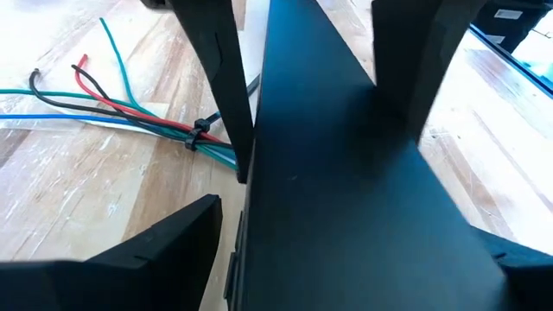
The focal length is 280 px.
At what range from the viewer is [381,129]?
0.088 m

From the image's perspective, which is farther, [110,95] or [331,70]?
[110,95]

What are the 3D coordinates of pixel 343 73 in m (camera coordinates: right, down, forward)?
(0.026, -0.034, 0.114)

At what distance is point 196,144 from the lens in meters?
0.159

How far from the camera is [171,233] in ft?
0.232

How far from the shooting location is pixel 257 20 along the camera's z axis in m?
0.296

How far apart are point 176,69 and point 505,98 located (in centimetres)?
28.1

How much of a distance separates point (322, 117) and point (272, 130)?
0.060 feet

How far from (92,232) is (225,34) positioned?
0.103 m

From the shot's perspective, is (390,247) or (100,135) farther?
(100,135)

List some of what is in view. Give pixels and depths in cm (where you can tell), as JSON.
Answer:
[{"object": "flat black cover strip", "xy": [336, 173], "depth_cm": 6.9}, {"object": "cables", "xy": [130, 111]}]

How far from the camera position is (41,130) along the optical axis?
0.518ft

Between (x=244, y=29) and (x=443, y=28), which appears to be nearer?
(x=443, y=28)

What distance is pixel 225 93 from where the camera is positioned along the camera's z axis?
91 mm

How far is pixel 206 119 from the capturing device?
0.176 m

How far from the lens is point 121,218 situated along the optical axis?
12.6 cm

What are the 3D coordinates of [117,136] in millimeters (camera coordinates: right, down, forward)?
(-93, -12, 161)

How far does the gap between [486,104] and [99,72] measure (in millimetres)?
308
